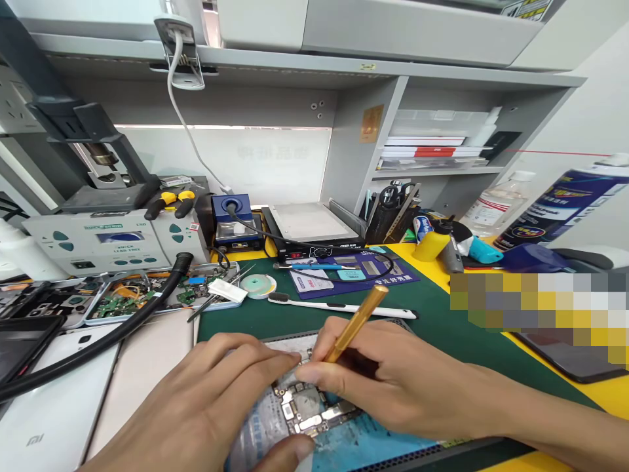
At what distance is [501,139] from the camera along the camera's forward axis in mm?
474

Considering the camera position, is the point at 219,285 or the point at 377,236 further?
the point at 377,236

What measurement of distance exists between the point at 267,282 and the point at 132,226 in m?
0.20

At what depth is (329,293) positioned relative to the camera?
30.7 centimetres

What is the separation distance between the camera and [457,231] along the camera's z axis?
455 millimetres

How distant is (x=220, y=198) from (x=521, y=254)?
20.45 inches

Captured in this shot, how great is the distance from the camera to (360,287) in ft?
1.07

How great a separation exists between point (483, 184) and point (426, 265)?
1.118 feet

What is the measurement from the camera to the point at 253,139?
432 millimetres

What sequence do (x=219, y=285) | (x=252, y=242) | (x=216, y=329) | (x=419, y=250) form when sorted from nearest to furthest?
(x=216, y=329)
(x=219, y=285)
(x=252, y=242)
(x=419, y=250)

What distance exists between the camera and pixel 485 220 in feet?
1.66

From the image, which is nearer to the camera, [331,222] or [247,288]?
[247,288]

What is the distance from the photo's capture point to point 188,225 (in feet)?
0.85

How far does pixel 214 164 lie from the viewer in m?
0.43

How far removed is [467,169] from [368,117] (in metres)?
0.25

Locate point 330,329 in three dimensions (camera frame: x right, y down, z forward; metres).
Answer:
(0.011, 0.088, 0.153)

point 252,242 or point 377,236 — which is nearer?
point 252,242

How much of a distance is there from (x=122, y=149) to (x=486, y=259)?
0.59m

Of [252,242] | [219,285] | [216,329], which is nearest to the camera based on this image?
[216,329]

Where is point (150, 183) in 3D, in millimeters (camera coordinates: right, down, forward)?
(-251, -106, 286)

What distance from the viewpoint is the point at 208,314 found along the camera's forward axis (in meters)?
0.25

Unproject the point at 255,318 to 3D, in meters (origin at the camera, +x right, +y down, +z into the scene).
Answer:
(-0.075, 0.139, 0.257)

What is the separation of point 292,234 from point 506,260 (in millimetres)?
363
